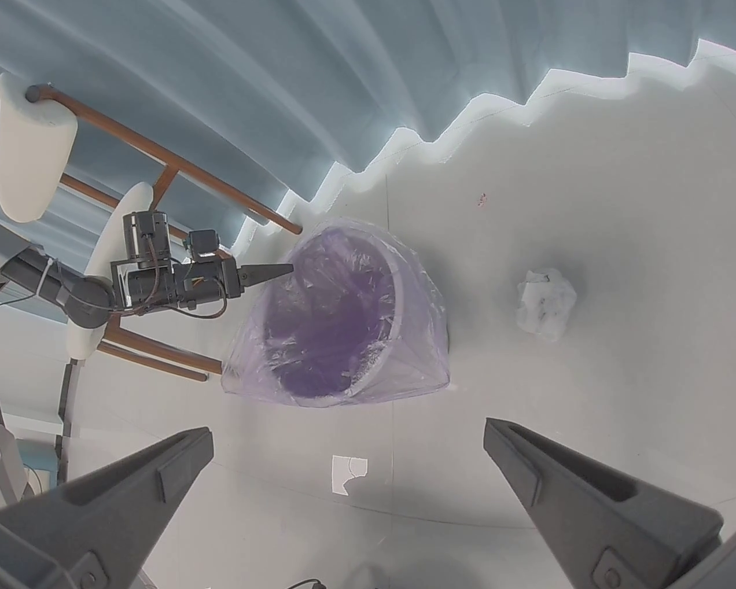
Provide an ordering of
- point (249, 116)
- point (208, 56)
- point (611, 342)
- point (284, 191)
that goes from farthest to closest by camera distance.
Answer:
1. point (284, 191)
2. point (249, 116)
3. point (208, 56)
4. point (611, 342)

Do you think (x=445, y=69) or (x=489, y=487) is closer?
(x=489, y=487)

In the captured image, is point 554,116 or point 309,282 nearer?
point 309,282

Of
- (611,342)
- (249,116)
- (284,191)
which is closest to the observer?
(611,342)

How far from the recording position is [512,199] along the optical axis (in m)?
0.524

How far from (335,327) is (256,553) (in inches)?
25.09

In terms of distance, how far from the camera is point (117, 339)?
15.65 inches

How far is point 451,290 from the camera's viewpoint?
1.768 feet

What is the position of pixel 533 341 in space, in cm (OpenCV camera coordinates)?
(25.8, 7.3, 43.3)

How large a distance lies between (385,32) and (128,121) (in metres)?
0.610

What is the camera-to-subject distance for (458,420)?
1.494 feet

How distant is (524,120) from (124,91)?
902 millimetres

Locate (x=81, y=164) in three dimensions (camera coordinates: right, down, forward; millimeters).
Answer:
(-766, -348, 557)

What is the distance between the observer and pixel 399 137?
2.370ft

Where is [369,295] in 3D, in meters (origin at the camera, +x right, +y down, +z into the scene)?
(0.002, 0.002, 0.393)

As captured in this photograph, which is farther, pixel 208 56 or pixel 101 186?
pixel 101 186

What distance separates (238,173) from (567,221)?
80.5cm

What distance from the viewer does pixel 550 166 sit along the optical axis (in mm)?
498

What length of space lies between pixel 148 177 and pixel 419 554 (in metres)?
1.093

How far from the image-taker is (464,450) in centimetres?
43.3

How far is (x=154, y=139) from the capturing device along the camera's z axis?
0.579m

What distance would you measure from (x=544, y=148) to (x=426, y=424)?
56.6 cm

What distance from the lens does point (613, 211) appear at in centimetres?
41.4
